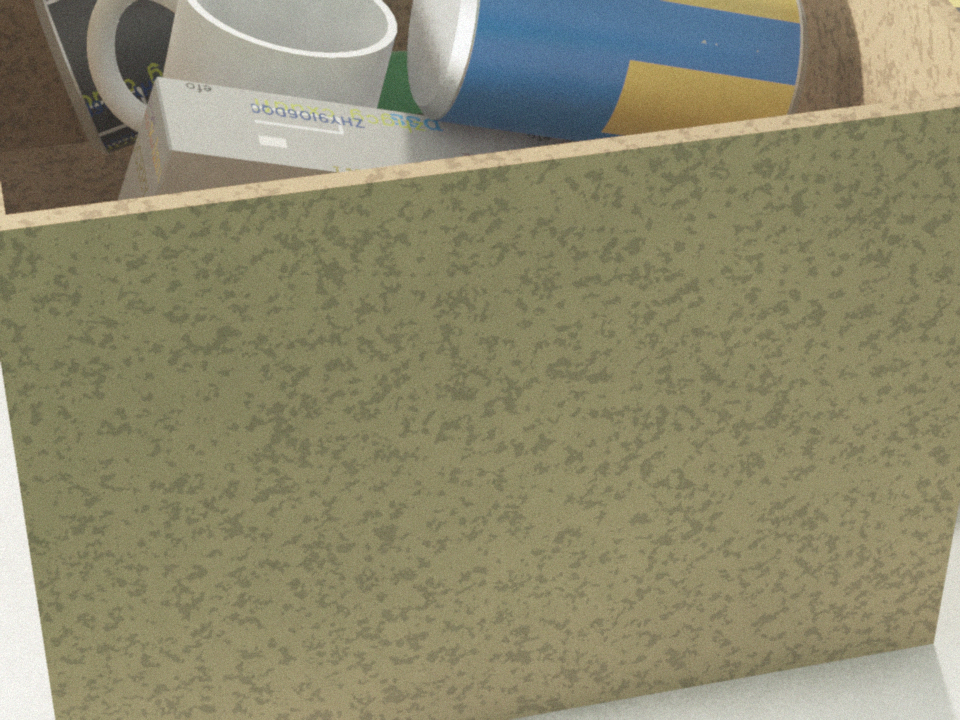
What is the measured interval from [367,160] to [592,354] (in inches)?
4.13

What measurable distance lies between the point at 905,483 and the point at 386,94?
330mm

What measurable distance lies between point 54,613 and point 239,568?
5.7cm

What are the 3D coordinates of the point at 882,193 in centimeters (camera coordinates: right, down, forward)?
(11.8, -4.9, 66.3)

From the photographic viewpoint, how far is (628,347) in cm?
67.5

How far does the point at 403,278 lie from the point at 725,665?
0.210 metres

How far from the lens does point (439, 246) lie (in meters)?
0.635

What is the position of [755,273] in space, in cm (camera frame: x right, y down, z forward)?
(8.1, -2.6, 66.9)

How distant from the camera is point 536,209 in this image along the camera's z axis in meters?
0.636

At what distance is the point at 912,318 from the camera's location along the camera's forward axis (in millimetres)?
696

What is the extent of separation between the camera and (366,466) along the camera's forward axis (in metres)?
0.677

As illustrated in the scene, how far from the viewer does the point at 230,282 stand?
0.625 m

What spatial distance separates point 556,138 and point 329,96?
7.8 cm

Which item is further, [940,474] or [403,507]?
[940,474]

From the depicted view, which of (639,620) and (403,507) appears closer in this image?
(403,507)

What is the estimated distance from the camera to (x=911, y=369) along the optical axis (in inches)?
27.88

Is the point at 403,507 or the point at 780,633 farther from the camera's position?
the point at 780,633

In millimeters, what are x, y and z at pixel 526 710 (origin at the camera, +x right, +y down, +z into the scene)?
(16, 117, 758)

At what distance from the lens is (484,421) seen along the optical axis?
26.69 inches

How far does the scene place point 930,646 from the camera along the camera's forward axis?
78.8 centimetres

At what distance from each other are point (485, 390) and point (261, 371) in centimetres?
6.9
